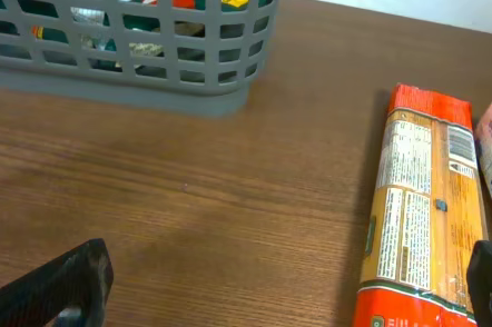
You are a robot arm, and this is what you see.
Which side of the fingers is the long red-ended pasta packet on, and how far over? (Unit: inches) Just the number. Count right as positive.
3.6
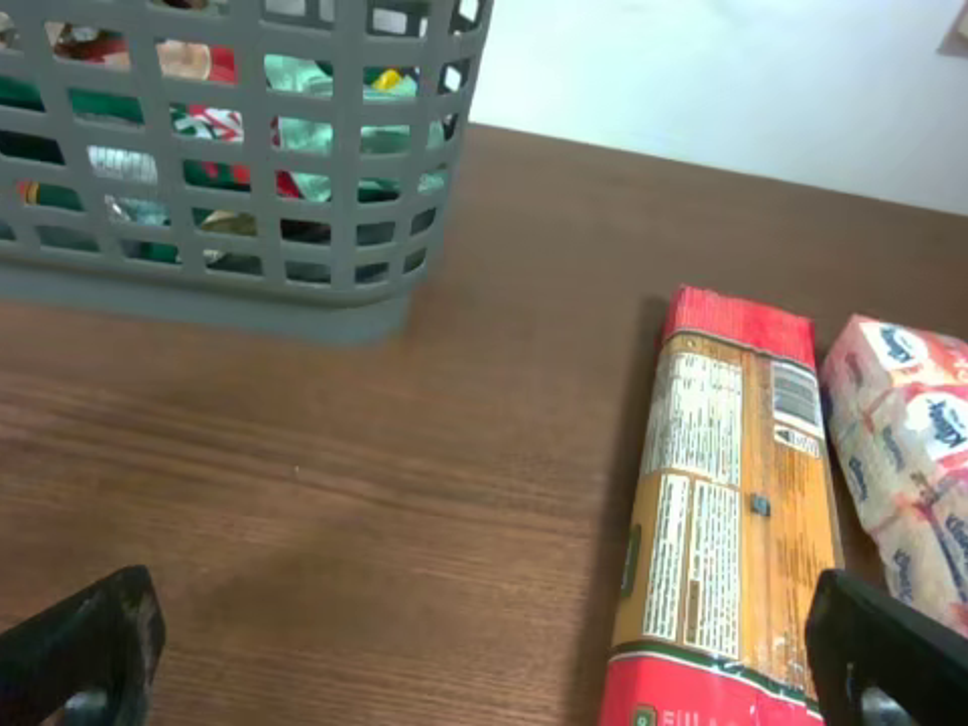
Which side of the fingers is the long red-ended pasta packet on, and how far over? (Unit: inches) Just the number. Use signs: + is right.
3.6
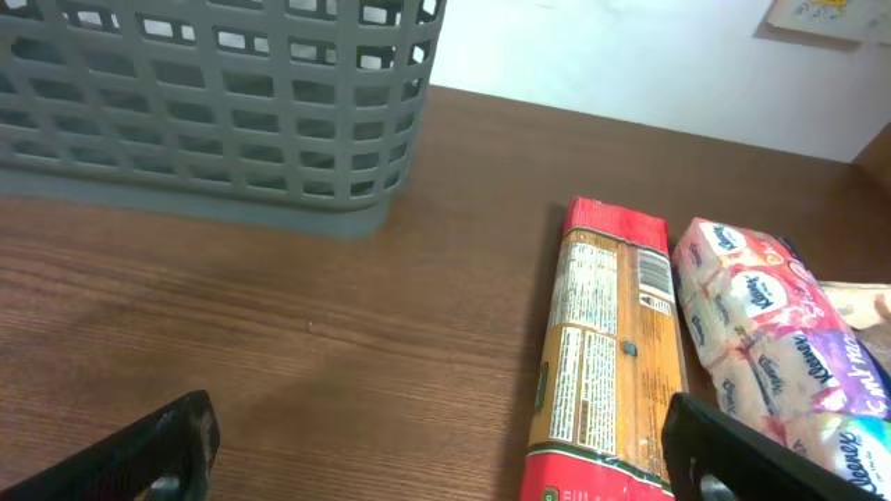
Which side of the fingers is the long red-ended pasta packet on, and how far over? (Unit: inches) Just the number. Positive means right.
3.7
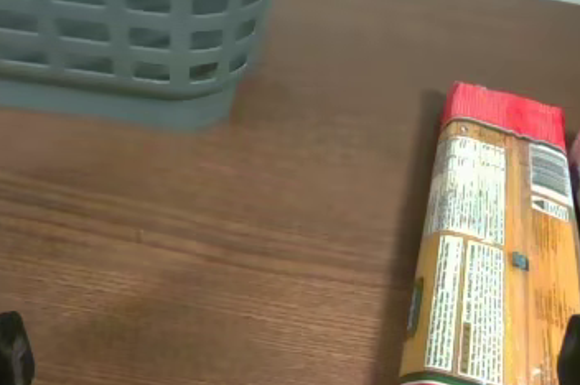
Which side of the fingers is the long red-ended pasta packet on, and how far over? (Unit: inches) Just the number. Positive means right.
3.6
